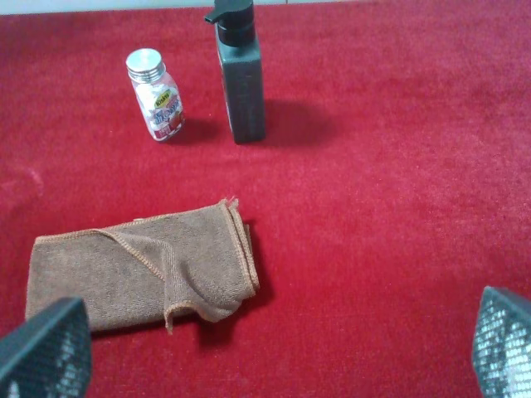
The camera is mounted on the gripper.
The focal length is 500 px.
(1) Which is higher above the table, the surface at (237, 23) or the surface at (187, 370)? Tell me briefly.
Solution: The surface at (237, 23) is higher.
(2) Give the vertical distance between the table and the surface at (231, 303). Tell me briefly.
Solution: It's 1.6 cm up.
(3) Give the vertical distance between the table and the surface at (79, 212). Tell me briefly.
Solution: Its height is 0.0 cm.
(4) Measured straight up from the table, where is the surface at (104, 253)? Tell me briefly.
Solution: It's 2.5 cm up.
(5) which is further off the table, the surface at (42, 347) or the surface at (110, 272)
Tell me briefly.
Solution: It's the surface at (42, 347).
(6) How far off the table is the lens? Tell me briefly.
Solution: It's 37.6 cm up.
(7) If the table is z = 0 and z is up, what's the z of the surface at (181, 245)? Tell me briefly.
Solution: Its height is 2.0 cm.
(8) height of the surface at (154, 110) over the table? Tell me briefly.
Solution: It's 4.0 cm up.
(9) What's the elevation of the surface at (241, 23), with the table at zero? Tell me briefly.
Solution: Its height is 13.5 cm.
